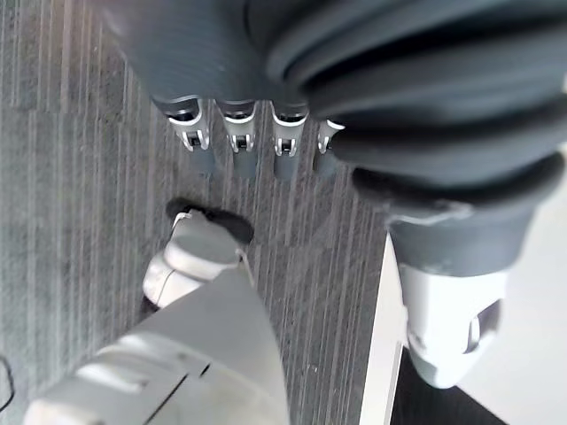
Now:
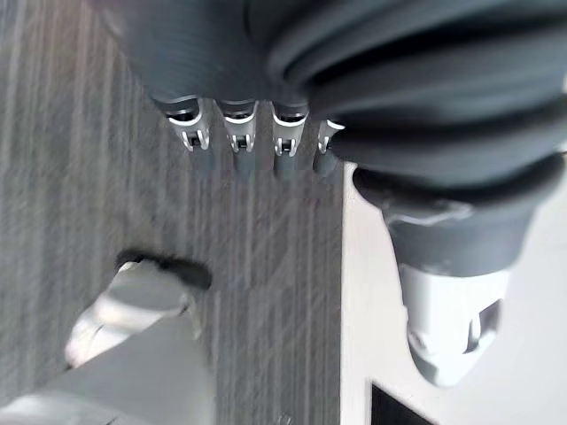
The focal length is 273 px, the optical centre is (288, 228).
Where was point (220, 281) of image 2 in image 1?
[261, 236]
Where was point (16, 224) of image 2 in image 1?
[77, 166]
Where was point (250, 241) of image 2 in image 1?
[293, 199]
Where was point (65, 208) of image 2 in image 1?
[120, 153]
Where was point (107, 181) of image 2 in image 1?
[158, 128]
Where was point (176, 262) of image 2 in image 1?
[221, 214]
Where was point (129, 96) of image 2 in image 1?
hidden
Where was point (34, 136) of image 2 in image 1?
[90, 79]
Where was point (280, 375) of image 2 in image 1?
[312, 329]
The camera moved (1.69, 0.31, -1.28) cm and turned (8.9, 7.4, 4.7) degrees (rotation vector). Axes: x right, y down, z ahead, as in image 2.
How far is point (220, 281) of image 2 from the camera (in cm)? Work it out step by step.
Same point in image 1: (261, 236)
Lens distortion: small
With the camera's turn undone = (261, 236) rotated by (-8.9, -7.4, -4.7) degrees = (226, 283)
Parallax in x = 226 - 220 = 6 px, too small to triangulate
Depth ~ 61.6 cm
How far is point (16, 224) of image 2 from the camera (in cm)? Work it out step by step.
Same point in image 1: (77, 166)
Lens distortion: small
With the camera's turn undone = (77, 166) rotated by (-8.9, -7.4, -4.7) degrees = (16, 225)
Parallax in y = 225 - 224 = 1 px, too small to triangulate
Depth ~ 49.1 cm
